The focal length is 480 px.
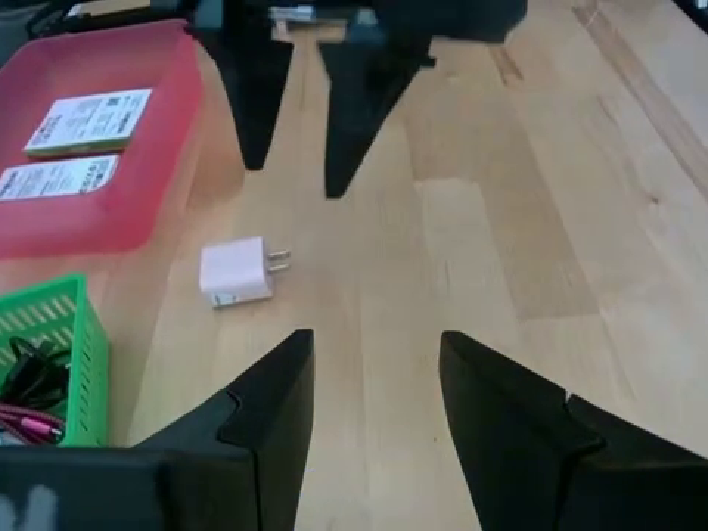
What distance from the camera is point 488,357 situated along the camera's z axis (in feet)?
0.30

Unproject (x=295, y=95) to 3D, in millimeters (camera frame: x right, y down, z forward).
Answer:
(-59, -170, 476)

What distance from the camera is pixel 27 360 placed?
278 millimetres

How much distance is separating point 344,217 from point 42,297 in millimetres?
209

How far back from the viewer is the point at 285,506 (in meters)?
0.07

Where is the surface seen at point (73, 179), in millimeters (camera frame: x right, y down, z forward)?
(-248, -76, 402)

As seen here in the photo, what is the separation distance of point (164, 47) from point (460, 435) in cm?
50.7

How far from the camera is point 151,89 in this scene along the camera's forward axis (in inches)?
19.07

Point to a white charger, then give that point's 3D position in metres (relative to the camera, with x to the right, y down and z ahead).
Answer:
(238, 273), at (-0.075, 0.005, 0.304)

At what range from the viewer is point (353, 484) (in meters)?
0.24

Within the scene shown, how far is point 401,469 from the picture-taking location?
0.797 ft

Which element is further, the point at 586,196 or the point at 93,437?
the point at 586,196

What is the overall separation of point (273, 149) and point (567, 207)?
0.24 meters

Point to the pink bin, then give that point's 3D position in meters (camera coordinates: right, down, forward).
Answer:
[65,226], at (-0.212, -0.029, 0.336)

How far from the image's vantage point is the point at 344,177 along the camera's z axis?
237mm

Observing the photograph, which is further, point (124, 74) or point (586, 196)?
point (124, 74)

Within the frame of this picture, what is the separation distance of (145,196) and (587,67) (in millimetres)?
407

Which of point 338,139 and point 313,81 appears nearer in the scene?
point 338,139

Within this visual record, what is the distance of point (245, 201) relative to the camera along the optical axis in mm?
385
